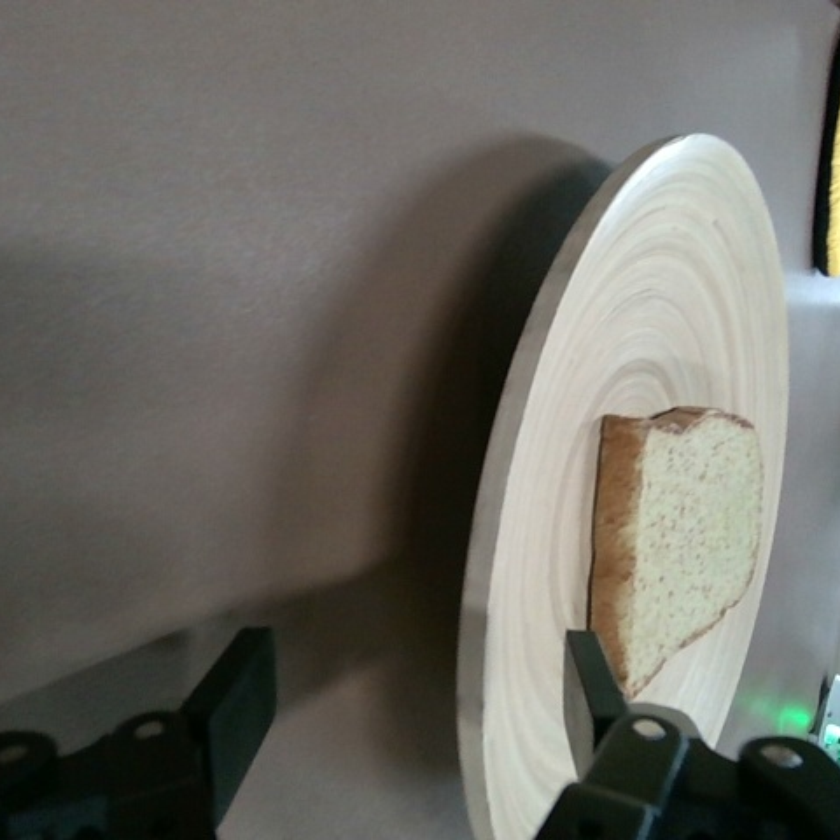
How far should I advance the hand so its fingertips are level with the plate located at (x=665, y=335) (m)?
0.149m
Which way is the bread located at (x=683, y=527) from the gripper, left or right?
Right
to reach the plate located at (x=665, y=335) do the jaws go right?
Yep
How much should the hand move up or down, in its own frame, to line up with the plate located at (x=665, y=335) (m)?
Up: 0.091m
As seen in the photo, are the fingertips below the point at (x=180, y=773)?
Nope
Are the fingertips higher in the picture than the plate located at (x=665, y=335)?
Nope
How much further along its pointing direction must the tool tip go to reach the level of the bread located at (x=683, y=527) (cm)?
14.4cm
